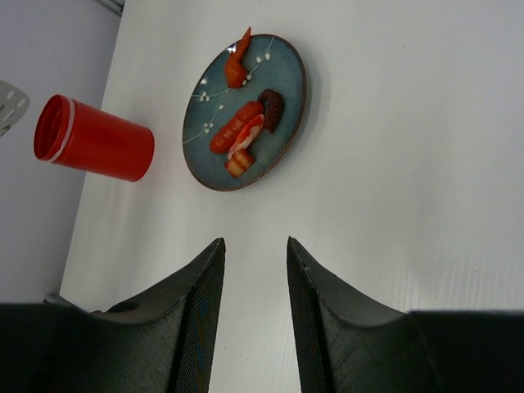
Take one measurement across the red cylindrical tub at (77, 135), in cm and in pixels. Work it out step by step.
Actual size ≈ 9.6 cm
Edges: (87, 170), (102, 111)
Size in the image = √((102 - 87)² + (170 - 111)²) = 61 px
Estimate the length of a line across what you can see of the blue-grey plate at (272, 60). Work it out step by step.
Actual size ≈ 20.7 cm
Edges: (207, 186), (281, 38)
Size in the image = √((281 - 207)² + (186 - 38)²) = 165 px
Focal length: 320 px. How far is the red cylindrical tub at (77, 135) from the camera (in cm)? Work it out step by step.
Distance = focal length · actual size / size in the image = 320 · 9.6 / 61 = 50.4 cm
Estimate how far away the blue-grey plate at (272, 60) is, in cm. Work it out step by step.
Distance = focal length · actual size / size in the image = 320 · 20.7 / 165 = 40.1 cm
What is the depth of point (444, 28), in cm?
29.9
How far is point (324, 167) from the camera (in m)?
0.351
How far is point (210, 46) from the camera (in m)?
0.519
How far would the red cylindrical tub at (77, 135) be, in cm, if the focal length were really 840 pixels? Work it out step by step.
Distance = focal length · actual size / size in the image = 840 · 9.6 / 61 = 132.2 cm
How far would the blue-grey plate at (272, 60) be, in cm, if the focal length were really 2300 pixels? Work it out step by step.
Distance = focal length · actual size / size in the image = 2300 · 20.7 / 165 = 288.5 cm
